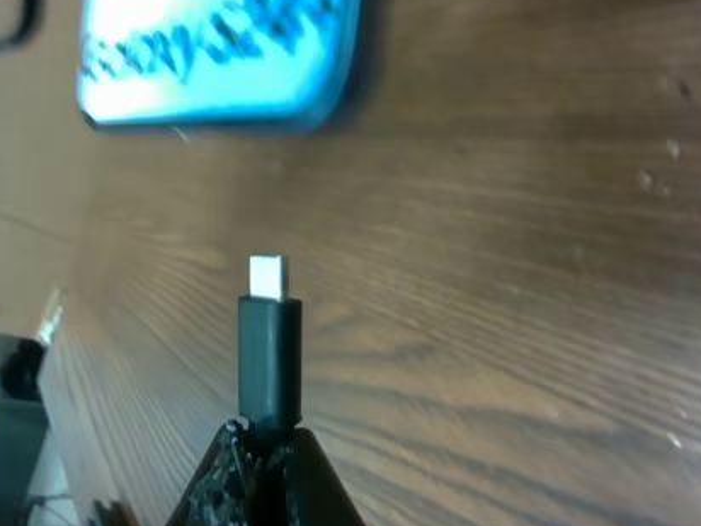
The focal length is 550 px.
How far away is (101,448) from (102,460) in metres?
0.014

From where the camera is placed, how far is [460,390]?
0.201 meters

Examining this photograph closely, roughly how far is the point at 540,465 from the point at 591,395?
0.026 meters

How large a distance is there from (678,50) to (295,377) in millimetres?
159

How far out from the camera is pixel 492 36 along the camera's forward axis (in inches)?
9.19

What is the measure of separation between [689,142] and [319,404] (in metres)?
0.172

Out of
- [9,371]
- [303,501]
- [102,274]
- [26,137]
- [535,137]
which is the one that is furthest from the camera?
[9,371]

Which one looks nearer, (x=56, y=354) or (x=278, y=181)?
(x=278, y=181)

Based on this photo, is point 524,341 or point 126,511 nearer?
point 524,341

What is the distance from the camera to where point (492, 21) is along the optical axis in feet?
0.774

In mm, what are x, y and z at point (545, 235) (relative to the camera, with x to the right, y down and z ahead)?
(64, -9, 192)

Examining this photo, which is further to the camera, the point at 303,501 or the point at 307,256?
the point at 307,256

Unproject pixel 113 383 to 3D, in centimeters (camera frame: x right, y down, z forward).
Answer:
(-21.4, 10.9, 47.6)

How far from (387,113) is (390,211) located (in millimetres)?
55

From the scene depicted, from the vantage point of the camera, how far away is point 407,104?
0.862 ft

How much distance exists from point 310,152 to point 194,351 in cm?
15.7

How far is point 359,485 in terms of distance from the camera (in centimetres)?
22.4

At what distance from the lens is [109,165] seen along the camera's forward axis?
0.705 m

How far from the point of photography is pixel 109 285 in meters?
0.560

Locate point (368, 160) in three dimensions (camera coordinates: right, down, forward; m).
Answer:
(0.008, -0.050, 0.274)

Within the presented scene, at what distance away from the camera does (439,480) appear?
0.646 feet

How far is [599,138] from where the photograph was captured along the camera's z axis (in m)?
0.186

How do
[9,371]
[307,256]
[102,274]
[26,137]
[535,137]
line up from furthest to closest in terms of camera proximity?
1. [9,371]
2. [26,137]
3. [102,274]
4. [307,256]
5. [535,137]
